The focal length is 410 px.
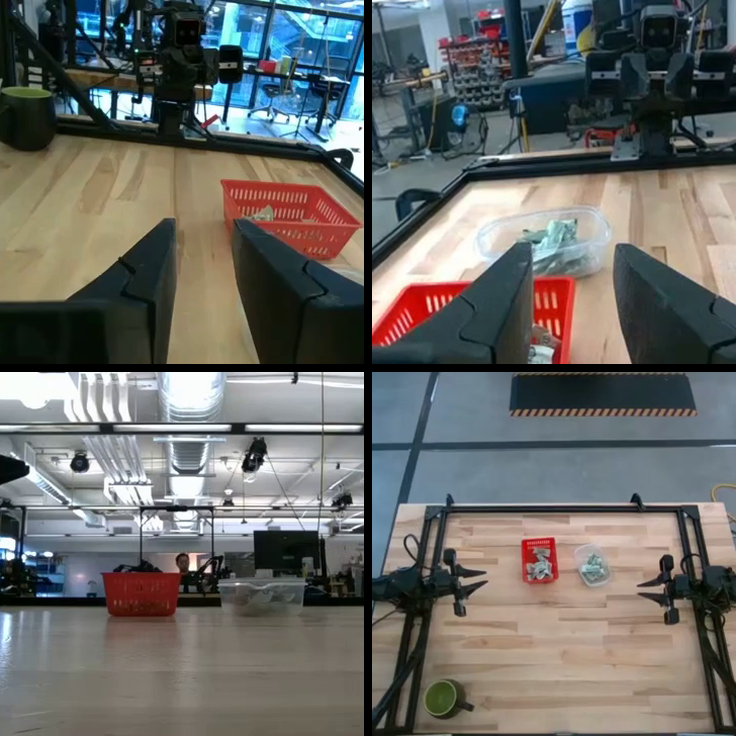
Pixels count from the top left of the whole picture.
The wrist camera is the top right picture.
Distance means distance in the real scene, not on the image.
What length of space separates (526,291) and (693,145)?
1.966ft

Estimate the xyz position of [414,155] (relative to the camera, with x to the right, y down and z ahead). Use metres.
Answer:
(-1.188, -0.228, 3.485)

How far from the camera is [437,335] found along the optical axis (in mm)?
59

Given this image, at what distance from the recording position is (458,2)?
3.886 m

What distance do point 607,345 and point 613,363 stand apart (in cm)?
1.7

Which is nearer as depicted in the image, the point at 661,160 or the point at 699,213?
the point at 699,213

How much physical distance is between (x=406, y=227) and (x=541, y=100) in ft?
2.524

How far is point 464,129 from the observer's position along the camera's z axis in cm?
353.7

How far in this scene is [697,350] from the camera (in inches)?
2.47

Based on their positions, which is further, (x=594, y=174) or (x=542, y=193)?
(x=594, y=174)

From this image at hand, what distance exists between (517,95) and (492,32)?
2586mm

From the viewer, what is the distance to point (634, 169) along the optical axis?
1.932ft

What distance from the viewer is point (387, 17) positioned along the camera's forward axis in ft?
12.731

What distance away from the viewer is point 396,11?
387.1 centimetres

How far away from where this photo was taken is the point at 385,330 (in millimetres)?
296

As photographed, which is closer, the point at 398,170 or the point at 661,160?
the point at 661,160

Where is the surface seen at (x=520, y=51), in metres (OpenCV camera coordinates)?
(-0.084, -0.326, 1.039)
